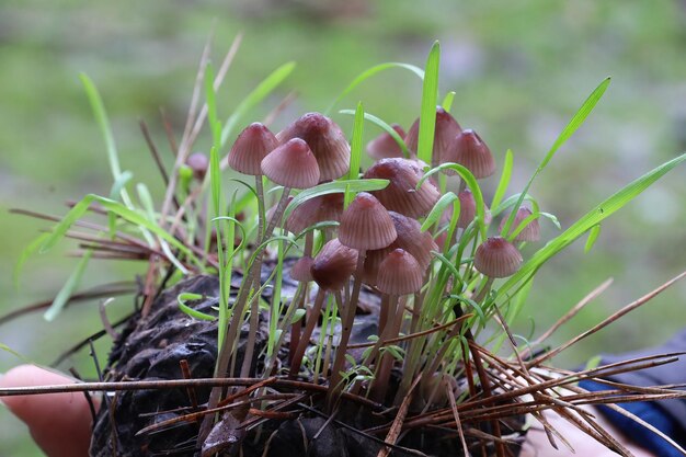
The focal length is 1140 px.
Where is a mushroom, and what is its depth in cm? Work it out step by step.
Location: (321, 143)
Endpoints: (296, 120), (347, 169)
Span in the image = sqrt((347 - 296)^2 + (169 - 120)^2) = 71 px
Actual span ≈ 1.8 cm
Depth = focal length * actual span / span in the image = 1140 * 1.8 / 71 = 28.9 cm
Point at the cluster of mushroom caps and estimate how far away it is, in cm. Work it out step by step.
Location: (375, 213)
Endpoints: (228, 158), (533, 239)
Span in the image = sqrt((533 - 228)^2 + (239 - 158)^2) = 316 px
Actual span ≈ 7.8 cm
Depth = focal length * actual span / span in the image = 1140 * 7.8 / 316 = 28.1 cm
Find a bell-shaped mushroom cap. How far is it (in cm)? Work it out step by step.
Location: (403, 187)
Endpoints: (374, 164), (430, 208)
Span in the image = sqrt((430 - 374)^2 + (208 - 164)^2) = 71 px
Actual span ≈ 1.8 cm
Depth = focal length * actual span / span in the image = 1140 * 1.8 / 71 = 28.9 cm
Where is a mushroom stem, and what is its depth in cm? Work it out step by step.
Location: (255, 282)
Endpoints: (247, 376), (260, 174)
Span in the image = sqrt((260 - 247)^2 + (376 - 174)^2) = 202 px
Actual span ≈ 5.2 cm
Depth = focal length * actual span / span in the image = 1140 * 5.2 / 202 = 29.3 cm
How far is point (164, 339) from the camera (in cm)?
32.7
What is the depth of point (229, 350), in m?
0.298
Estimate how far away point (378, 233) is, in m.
0.266
